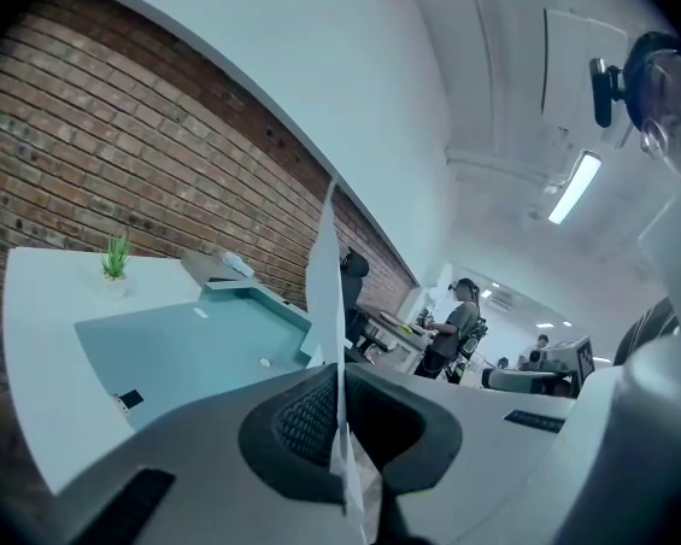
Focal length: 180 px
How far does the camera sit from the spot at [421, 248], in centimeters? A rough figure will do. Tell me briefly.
The camera depth at the spot at [421, 248] is 233 centimetres.
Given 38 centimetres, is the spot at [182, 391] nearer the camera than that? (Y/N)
Y
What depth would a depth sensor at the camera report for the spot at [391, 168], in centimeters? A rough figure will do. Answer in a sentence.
In camera coordinates, the spot at [391, 168] has a depth of 117 centimetres.
